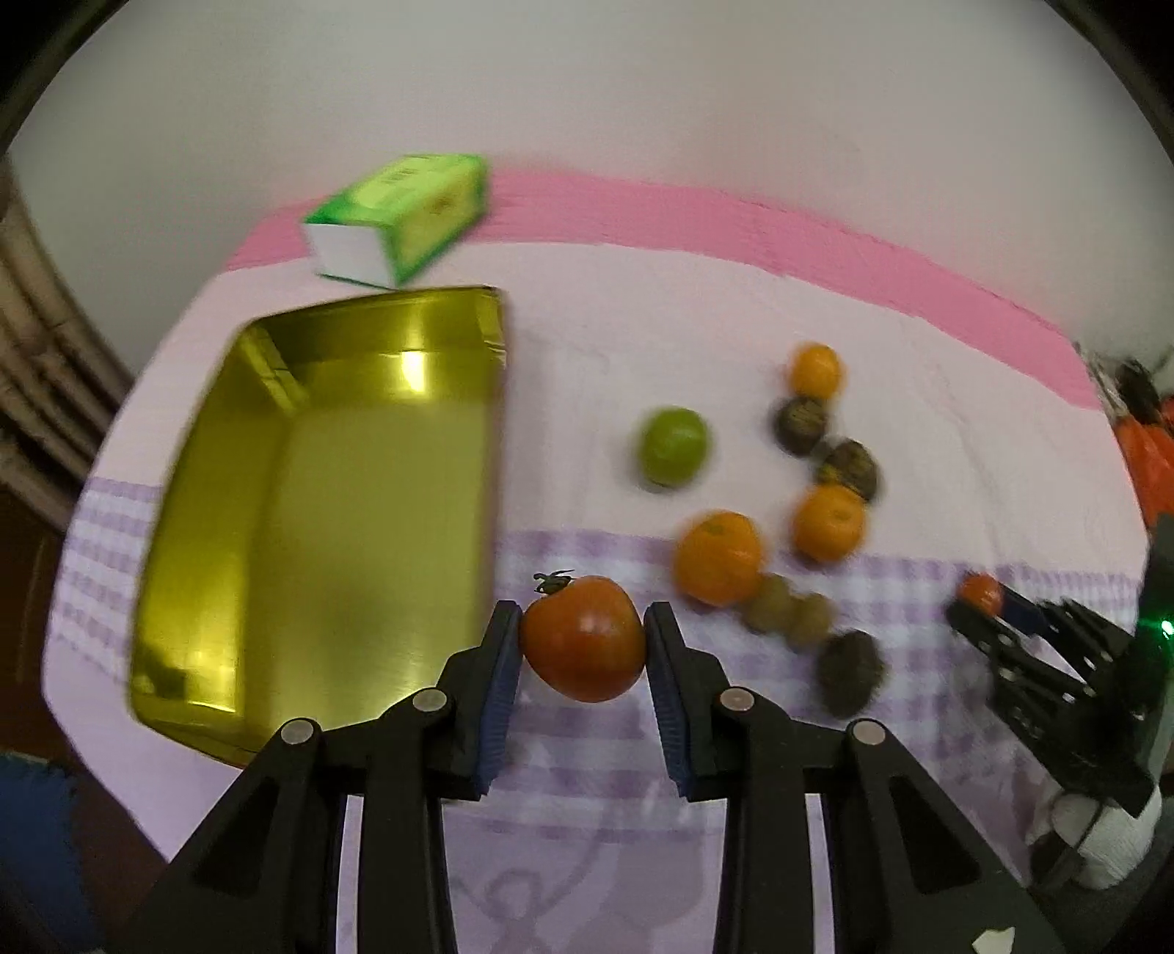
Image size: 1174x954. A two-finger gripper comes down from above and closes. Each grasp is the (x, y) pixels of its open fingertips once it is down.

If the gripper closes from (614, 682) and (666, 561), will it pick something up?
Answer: No

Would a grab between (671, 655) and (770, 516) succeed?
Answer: Yes

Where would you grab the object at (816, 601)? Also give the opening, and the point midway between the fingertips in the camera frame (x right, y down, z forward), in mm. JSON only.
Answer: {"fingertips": [[784, 677], [852, 622]], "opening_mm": 47, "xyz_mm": [107, 68, 178]}

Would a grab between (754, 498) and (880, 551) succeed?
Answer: Yes

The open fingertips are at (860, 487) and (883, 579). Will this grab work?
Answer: No

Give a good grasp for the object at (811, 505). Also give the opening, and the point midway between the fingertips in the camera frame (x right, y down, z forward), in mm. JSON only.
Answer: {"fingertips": [[784, 487], [854, 579]], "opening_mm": 60, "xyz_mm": [118, 17, 206]}

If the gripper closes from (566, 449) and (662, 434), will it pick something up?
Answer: No

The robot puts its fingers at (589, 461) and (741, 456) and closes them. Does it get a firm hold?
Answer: Yes

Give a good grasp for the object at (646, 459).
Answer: [[616, 439], [721, 480]]

